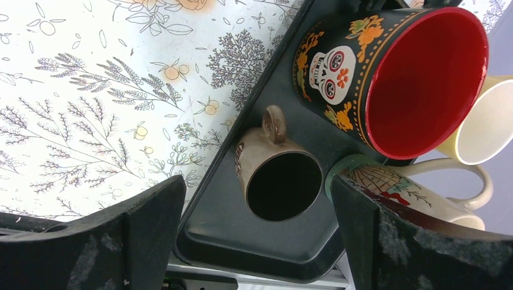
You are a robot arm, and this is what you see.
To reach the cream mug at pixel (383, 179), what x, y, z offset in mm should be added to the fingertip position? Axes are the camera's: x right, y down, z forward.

(130, 15, 120)

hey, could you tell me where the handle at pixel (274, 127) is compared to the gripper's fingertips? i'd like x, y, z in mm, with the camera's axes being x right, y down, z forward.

(13, -34, 49)

